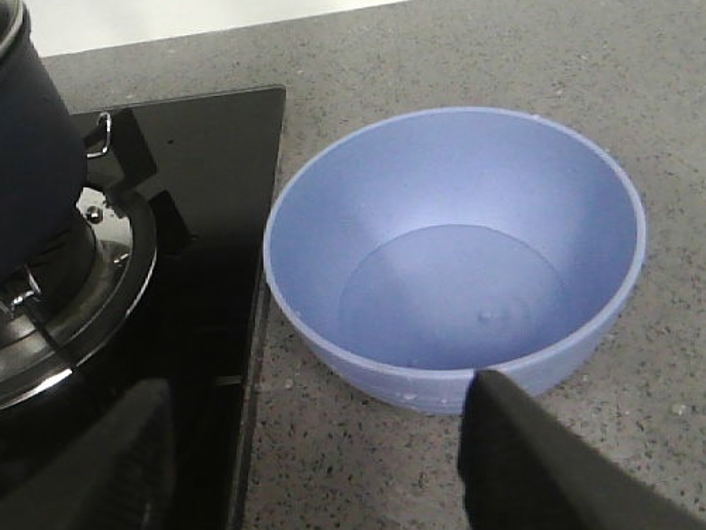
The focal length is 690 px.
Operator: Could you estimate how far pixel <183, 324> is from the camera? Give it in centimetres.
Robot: 35.5 centimeters
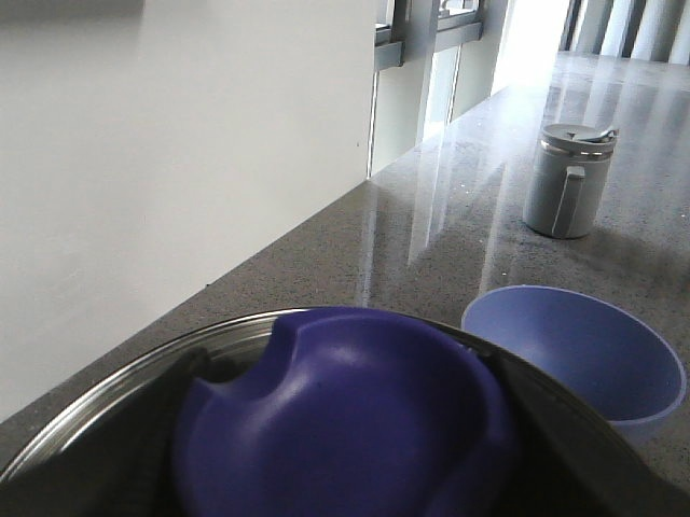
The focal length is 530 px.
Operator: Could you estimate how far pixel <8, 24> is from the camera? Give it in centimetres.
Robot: 29.9 centimeters
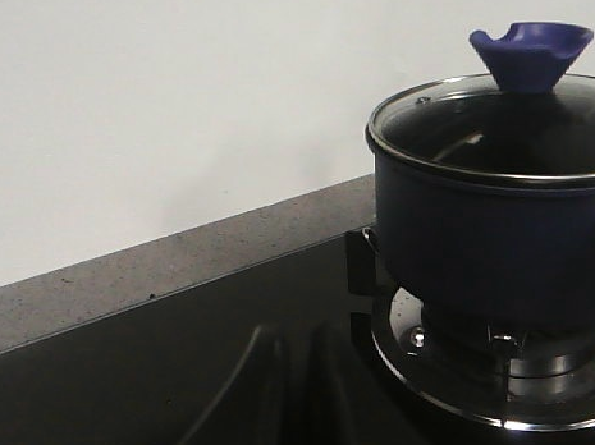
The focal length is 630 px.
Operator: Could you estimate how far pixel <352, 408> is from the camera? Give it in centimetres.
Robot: 8.5 centimeters
